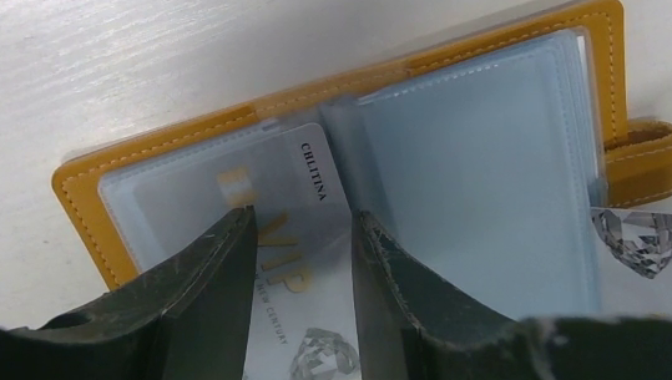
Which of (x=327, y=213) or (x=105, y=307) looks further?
(x=327, y=213)

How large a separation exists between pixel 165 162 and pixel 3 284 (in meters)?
0.07

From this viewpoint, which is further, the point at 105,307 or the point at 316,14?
the point at 316,14

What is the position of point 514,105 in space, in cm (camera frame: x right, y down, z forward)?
(4.7, -2.2, 14.2)

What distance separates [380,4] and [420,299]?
3.33 inches

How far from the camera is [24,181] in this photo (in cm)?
14.6

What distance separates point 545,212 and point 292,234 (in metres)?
0.07

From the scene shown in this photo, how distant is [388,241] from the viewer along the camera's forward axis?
0.12 meters

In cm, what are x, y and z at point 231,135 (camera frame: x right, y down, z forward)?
(-2.8, -1.5, 14.1)

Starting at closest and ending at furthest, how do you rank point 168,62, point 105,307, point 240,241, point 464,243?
1. point 105,307
2. point 240,241
3. point 168,62
4. point 464,243

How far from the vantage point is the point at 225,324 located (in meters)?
0.10

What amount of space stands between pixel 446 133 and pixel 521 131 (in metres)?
0.02

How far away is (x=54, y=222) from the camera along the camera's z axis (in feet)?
0.50

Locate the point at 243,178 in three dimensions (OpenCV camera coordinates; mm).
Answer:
(-25, -3, 144)

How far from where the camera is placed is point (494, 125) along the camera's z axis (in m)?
0.14

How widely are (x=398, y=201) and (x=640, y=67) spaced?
8.2 centimetres

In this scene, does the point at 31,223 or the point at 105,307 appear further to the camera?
the point at 31,223

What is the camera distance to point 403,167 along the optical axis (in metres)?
0.15

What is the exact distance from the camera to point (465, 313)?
7.8 cm

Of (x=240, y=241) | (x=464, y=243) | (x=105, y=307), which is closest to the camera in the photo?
(x=105, y=307)

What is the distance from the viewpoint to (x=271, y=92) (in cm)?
14.5

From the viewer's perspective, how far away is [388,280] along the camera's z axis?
93mm
